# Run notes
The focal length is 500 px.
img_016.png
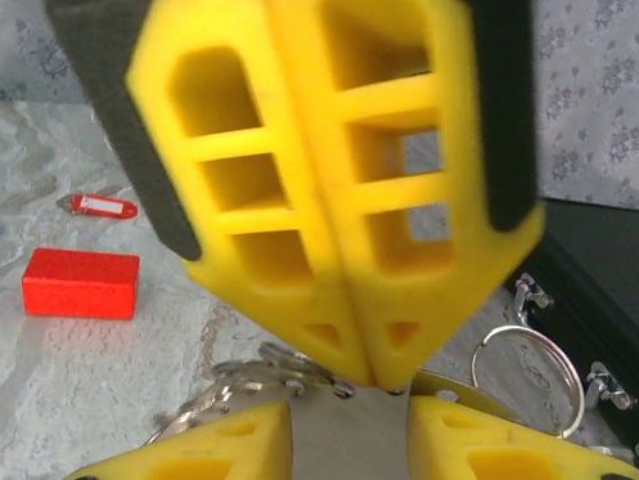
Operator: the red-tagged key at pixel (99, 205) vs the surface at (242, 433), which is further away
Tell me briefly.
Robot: the red-tagged key at pixel (99, 205)
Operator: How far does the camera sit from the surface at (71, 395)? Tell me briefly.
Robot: Somewhere near 27.2 centimeters.
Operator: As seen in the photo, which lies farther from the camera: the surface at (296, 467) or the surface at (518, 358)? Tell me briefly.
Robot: Probably the surface at (518, 358).
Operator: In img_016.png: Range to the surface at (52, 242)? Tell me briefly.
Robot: The depth is 35.9 centimeters.
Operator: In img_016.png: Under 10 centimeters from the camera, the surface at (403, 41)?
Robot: yes
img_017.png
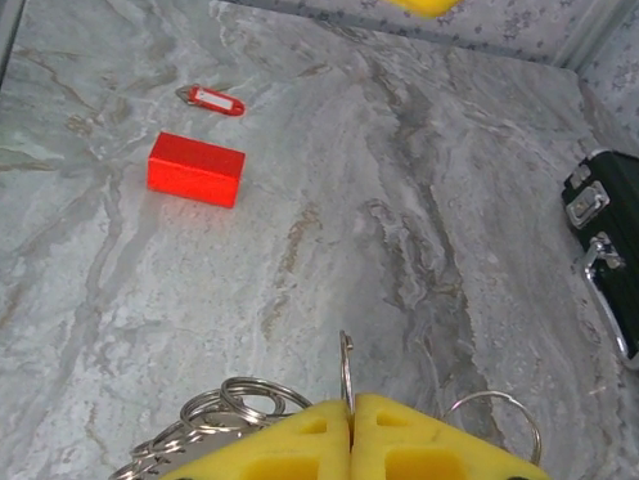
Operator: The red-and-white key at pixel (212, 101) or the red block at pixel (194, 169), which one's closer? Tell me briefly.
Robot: The nearer one is the red block.
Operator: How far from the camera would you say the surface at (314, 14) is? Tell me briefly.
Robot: Roughly 64.2 centimeters from the viewpoint.
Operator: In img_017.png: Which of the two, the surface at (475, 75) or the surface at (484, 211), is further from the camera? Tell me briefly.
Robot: I think the surface at (475, 75).
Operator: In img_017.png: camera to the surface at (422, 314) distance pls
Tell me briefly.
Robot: The surface at (422, 314) sits about 34.6 centimeters away.
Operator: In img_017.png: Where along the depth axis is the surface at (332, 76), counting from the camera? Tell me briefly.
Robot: Depth: 51.9 centimeters.
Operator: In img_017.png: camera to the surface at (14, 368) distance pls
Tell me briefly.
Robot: It's roughly 25.3 centimeters from the lens.
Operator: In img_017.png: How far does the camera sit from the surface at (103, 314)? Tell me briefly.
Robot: 28.3 centimeters, roughly.
